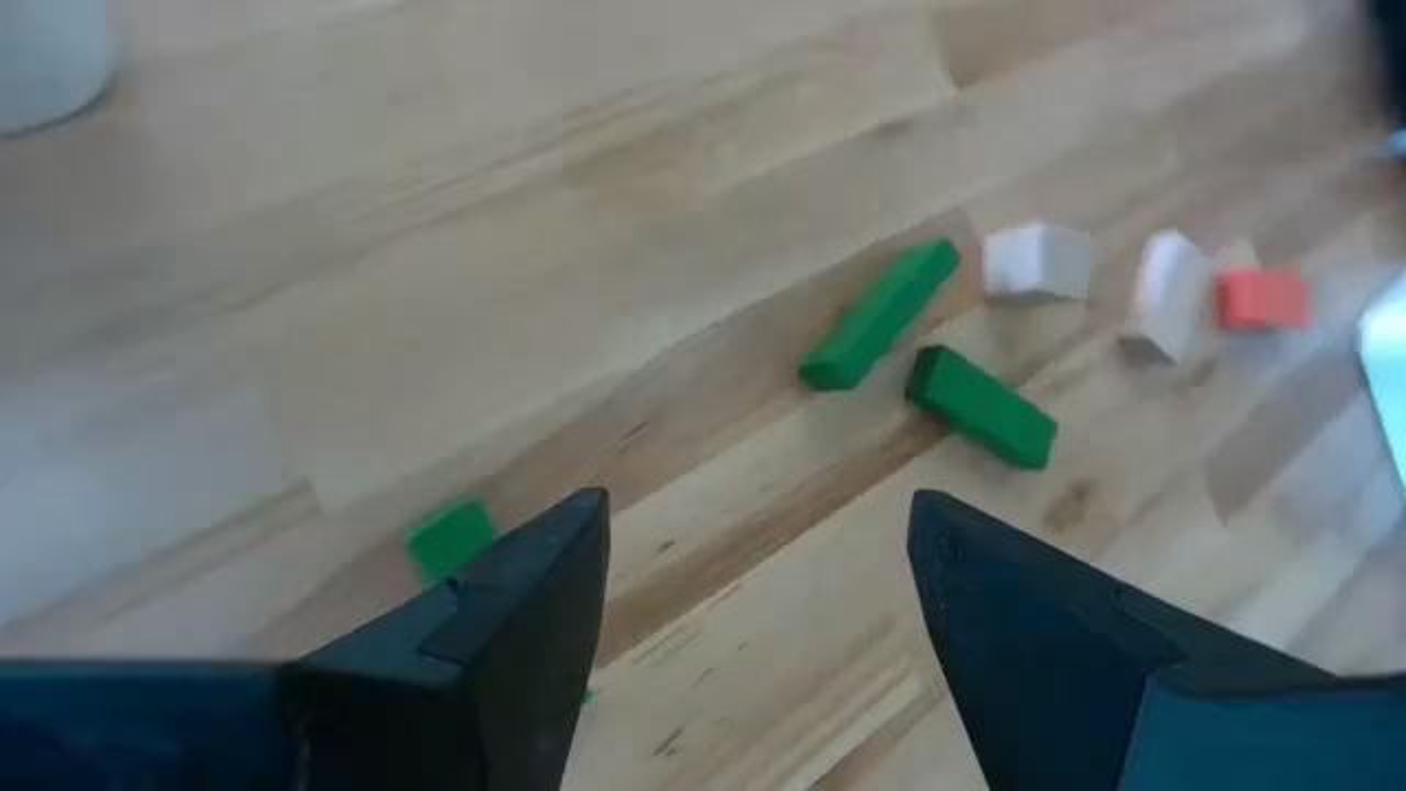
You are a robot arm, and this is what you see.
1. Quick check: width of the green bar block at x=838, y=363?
2.2 cm
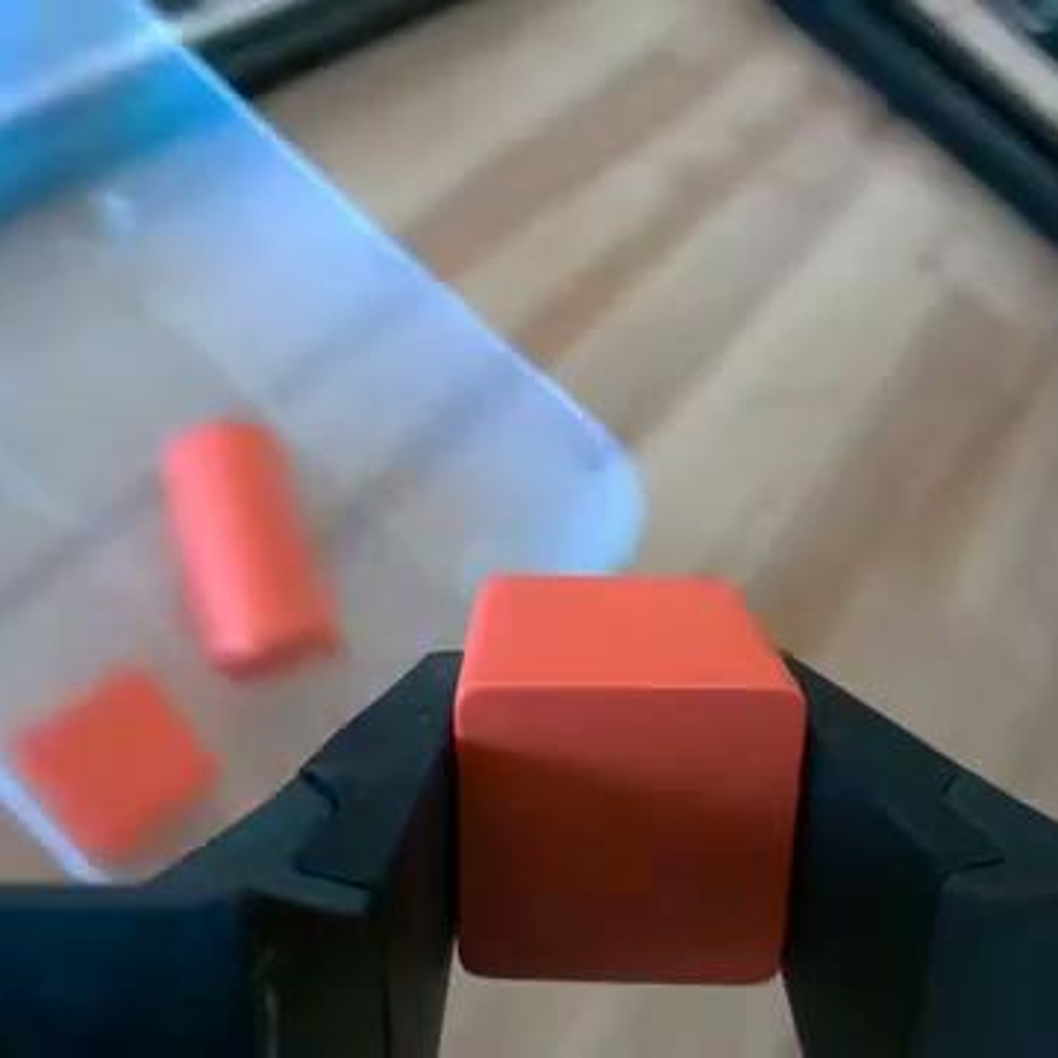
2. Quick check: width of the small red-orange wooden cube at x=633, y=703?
3.0 cm
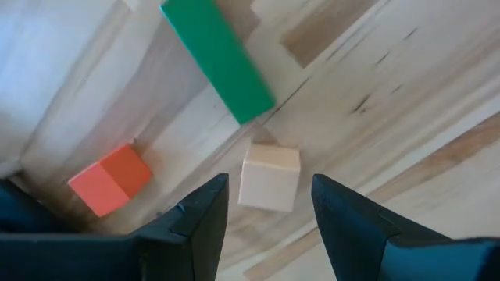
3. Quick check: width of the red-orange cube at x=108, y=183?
2.9 cm
